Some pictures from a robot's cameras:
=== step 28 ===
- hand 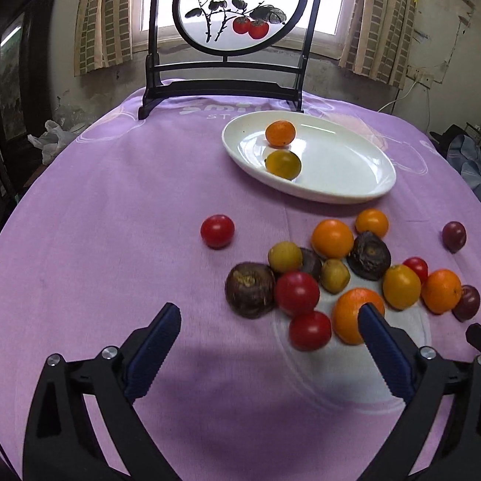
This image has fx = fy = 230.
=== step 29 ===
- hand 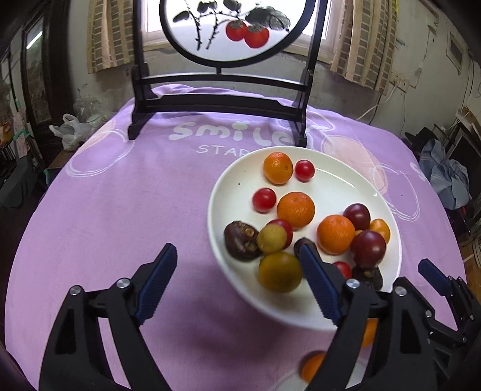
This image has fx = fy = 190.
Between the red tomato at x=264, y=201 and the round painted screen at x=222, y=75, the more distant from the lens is the round painted screen.
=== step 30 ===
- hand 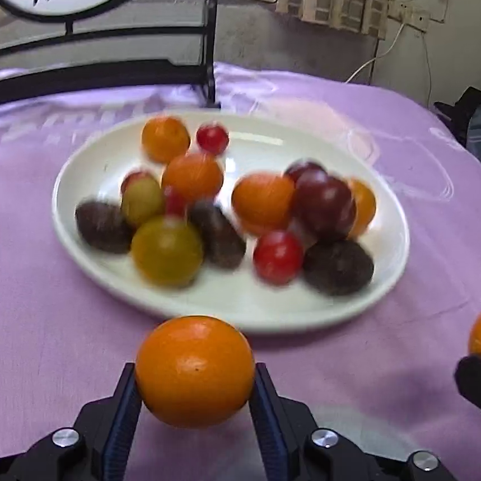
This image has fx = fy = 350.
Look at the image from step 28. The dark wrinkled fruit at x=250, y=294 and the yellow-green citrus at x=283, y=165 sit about 15.2 cm from each other.
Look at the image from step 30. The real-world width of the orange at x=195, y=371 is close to 3.7 cm.
